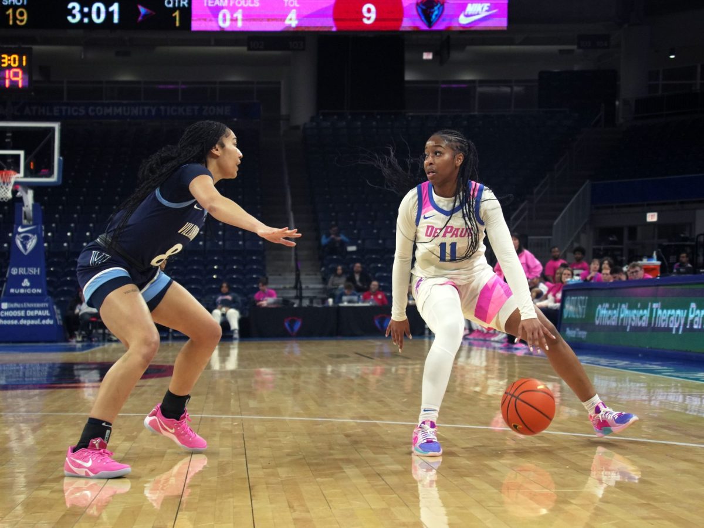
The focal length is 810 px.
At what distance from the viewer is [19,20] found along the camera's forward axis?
19594mm

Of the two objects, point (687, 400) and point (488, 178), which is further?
point (488, 178)

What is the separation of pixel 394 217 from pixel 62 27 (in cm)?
955

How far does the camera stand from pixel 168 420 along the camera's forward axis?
14.8ft

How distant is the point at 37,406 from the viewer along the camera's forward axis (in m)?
6.48

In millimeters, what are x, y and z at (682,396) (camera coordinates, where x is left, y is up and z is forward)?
(-2760, -1110, 6773)

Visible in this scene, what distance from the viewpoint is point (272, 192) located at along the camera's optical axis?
975 inches

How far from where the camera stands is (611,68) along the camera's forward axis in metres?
29.2

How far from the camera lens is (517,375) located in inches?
348

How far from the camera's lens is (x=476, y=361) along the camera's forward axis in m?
10.8

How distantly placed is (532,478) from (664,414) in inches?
97.5

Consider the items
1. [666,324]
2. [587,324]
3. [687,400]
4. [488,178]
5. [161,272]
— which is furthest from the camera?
[488,178]

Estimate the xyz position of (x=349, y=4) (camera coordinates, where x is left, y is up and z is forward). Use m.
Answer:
(0.07, 6.62, 20.69)

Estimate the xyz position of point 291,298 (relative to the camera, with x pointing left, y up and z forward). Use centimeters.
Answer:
(143, -82, 1912)

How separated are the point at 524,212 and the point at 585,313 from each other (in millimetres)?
10142

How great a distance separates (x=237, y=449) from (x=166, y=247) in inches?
48.0

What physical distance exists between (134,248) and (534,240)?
18.4 metres

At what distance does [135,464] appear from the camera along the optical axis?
4188 mm

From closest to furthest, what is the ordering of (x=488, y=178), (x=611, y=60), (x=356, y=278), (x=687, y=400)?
(x=687, y=400), (x=356, y=278), (x=488, y=178), (x=611, y=60)

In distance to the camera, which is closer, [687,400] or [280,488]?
[280,488]

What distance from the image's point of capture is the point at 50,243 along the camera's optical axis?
65.0 ft

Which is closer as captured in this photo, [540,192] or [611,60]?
[540,192]

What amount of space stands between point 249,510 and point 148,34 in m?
23.3
